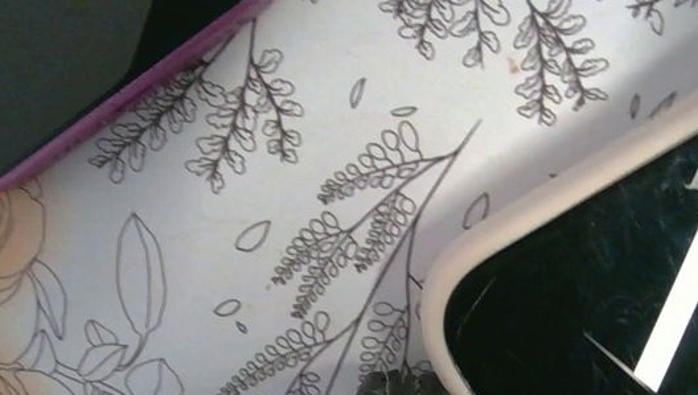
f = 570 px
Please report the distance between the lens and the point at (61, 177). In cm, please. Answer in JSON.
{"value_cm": 9.9}
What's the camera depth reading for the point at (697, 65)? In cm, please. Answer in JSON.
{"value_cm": 8.7}
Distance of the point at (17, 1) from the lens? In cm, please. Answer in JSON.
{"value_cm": 8.9}
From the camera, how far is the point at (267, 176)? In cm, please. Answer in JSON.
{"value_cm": 9.5}
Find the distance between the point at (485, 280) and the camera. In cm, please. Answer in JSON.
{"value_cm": 9.1}
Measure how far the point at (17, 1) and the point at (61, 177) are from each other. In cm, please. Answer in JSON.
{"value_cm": 2.8}
